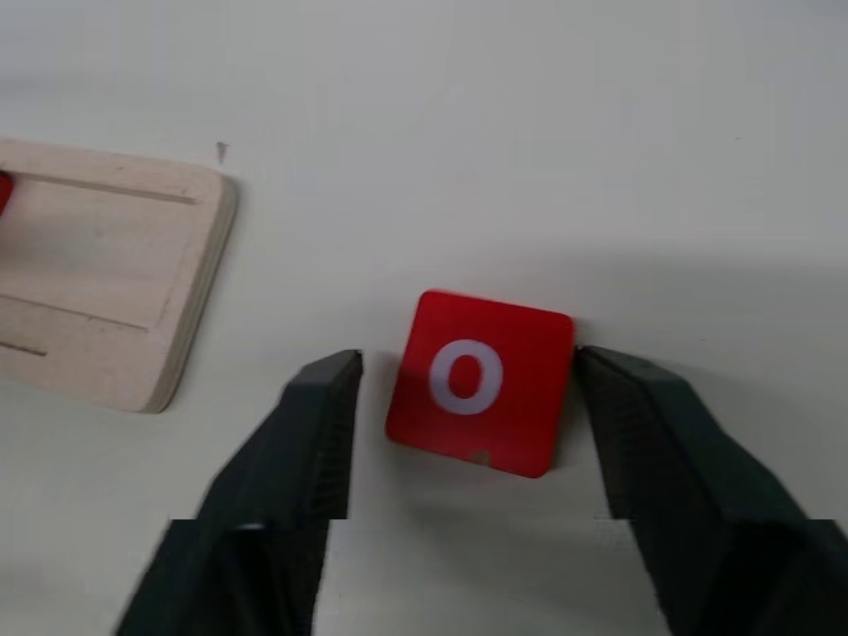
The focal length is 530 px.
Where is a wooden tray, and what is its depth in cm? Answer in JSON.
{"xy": [113, 239], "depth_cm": 13.4}
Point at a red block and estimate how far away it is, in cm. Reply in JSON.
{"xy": [486, 363], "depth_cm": 10.3}
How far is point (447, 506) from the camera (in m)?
0.10
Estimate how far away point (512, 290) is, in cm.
11.6
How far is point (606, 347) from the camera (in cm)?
11.0
